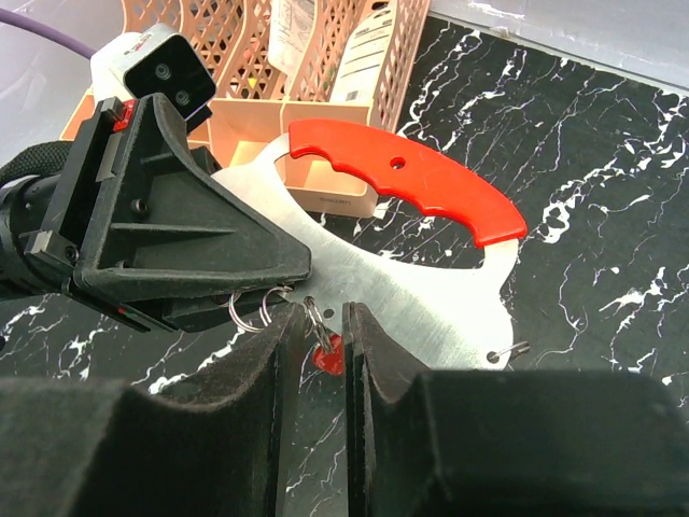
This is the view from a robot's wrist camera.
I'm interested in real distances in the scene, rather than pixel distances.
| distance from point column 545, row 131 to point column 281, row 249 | 14.1 inches. |
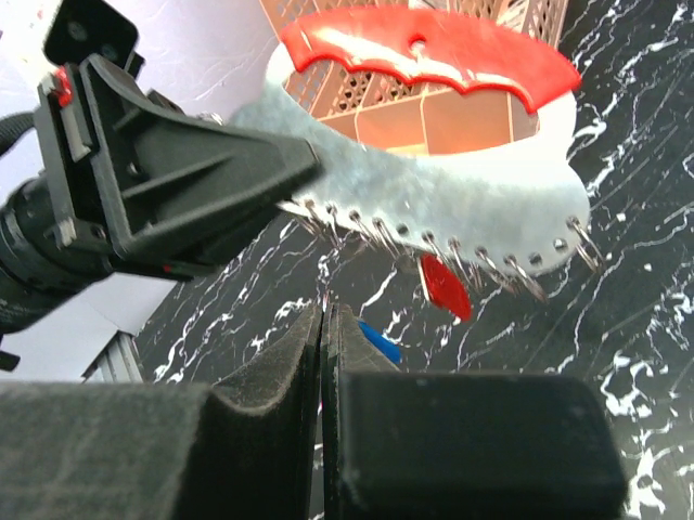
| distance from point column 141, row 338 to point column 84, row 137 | 21.6 inches. |
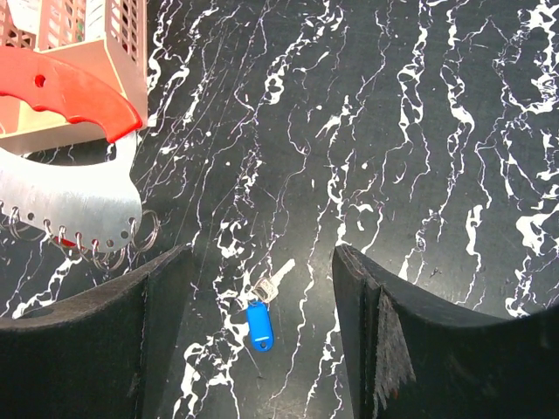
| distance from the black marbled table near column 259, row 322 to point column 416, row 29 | 15.3 inches. |
